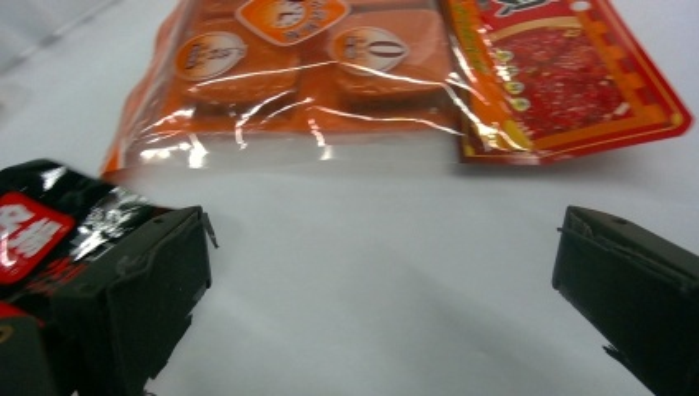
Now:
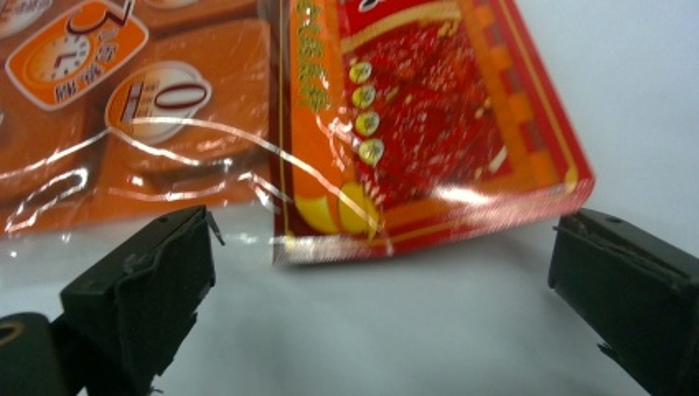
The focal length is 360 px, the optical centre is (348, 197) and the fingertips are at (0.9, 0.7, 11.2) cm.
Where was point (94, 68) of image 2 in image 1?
[311, 24]
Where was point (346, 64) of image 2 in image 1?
[492, 50]
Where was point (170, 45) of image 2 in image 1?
[368, 17]
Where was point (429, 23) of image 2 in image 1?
[556, 29]
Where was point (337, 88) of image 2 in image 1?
[489, 63]
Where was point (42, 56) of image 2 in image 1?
[266, 12]
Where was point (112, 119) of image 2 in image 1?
[339, 55]
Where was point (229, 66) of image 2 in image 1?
[417, 36]
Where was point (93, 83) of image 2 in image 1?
[313, 33]
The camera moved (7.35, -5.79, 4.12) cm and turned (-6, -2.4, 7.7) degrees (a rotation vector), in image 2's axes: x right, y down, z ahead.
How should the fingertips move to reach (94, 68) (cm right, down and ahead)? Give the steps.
Same point in image 1: (311, 24)
Lens distortion: small
Corrected for the turn = (311, 24) rotated by (6, 2.4, -7.7) degrees = (298, -18)
Parallax in x = 298 - 94 = 204 px
Pixels from centre = 298 - 348 = -50 px
Depth = (focal length * move right - pixels from centre * move ahead) / parallax = (360 * 7.35 - (-50) * 4.12) / 204 = (2646 - (-206)) / 204 = 2852 / 204 = 14.0 cm
Right of the camera = (x - centre x) * depth / focal length = (94 - 348) * 14.0 / 360 = -9.9 cm
Down from the camera = (y - centre y) * depth / focal length = (68 - 197) * 14.0 / 360 = -5.0 cm
From the fingertips = (right, down, depth) - fingertips = (-9.9, -5.0, 14.0) - (0.9, 0.7, 11.2) = (-10.8, -5.7, 2.8) cm
Would the fingertips close on that exact spot? no
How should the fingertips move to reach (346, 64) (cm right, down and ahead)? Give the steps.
Same point in image 1: (492, 50)
Lens distortion: small
Corrected for the turn = (492, 50) rotated by (6, 2.4, -7.7) degrees = (493, -20)
Parallax in x = 493 - 346 = 147 px
Pixels from centre = 493 - 348 = 145 px
Depth = (focal length * move right - pixels from centre * move ahead) / parallax = (360 * 7.35 - 145 * 4.12) / 147 = (2646 - 597.4) / 147 = 2048.6 / 147 = 13.9 cm
Right of the camera = (x - centre x) * depth / focal length = (346 - 348) * 13.9 / 360 = -0.1 cm
Down from the camera = (y - centre y) * depth / focal length = (64 - 197) * 13.9 / 360 = -5.1 cm
From the fingertips = (right, down, depth) - fingertips = (-0.1, -5.1, 13.9) - (0.9, 0.7, 11.2) = (-1.0, -5.8, 2.7) cm
Would the fingertips close on that exact spot? no
